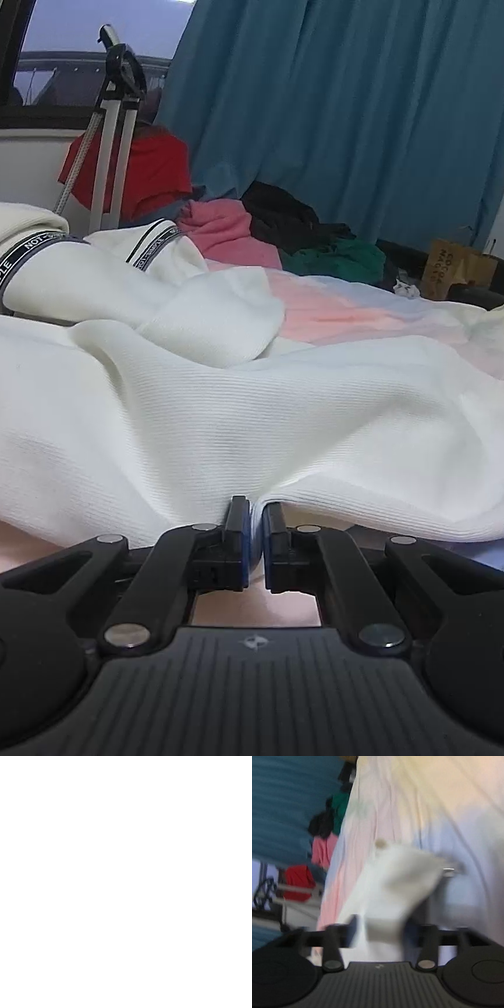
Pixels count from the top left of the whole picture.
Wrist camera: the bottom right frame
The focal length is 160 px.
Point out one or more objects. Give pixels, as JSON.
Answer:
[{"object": "sweatshirt", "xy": [399, 880]}]

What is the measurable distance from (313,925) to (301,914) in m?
0.20

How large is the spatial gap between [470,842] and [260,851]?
5.575 feet

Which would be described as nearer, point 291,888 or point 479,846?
point 479,846

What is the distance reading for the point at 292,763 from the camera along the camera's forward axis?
1.18 meters

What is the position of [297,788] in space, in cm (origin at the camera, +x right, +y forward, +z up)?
(-84.3, 130.3, 97.9)

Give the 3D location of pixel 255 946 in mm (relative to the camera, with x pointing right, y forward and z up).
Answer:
(-1490, 1397, -767)

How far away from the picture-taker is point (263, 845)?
1260mm

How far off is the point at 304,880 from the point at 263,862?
51.9cm

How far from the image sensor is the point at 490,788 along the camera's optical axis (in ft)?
0.41

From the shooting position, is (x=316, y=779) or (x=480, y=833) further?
(x=316, y=779)

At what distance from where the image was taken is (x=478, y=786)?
0.14m

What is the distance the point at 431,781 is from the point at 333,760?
5.924ft

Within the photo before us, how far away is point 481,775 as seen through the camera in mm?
134

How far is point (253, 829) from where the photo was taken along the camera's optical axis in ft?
3.86

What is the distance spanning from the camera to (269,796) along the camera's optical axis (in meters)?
1.18

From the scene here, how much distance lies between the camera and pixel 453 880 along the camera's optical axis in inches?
5.97
